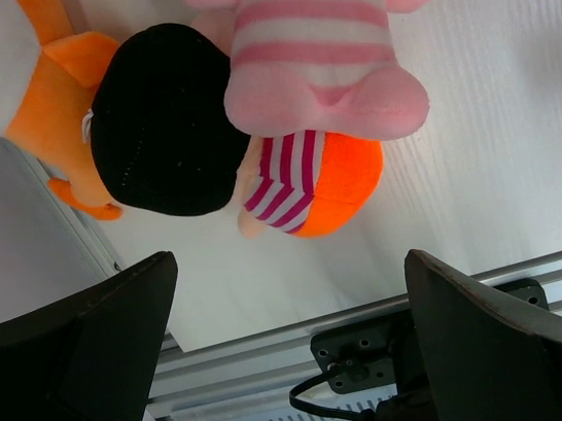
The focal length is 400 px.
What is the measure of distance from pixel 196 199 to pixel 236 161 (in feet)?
0.11

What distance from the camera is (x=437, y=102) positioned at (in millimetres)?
271

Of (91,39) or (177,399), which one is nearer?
(91,39)

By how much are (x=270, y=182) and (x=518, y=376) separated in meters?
0.17

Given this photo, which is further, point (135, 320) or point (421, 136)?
point (421, 136)

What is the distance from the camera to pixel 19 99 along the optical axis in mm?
230

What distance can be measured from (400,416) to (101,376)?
0.21m

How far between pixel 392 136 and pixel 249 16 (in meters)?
0.09

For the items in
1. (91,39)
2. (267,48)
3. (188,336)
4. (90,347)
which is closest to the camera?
(90,347)

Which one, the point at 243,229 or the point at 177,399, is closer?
the point at 243,229

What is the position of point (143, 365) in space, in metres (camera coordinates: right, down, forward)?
(-0.040, 0.046, 0.118)

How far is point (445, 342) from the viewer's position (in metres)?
0.11

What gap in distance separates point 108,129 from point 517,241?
0.973 ft

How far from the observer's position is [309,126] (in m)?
0.20

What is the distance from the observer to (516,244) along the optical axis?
0.31m

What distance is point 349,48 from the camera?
7.17 inches

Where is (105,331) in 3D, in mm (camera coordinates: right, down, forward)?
(-41, 29, 95)

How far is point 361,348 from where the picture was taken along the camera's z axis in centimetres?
36.4

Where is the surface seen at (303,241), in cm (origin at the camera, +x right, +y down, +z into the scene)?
(1.8, 2.5, 33.1)

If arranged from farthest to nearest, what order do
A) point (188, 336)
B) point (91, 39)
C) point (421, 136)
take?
1. point (188, 336)
2. point (421, 136)
3. point (91, 39)

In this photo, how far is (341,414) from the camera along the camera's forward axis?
0.32m

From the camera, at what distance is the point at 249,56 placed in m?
0.18

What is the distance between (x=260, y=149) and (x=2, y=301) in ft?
0.86
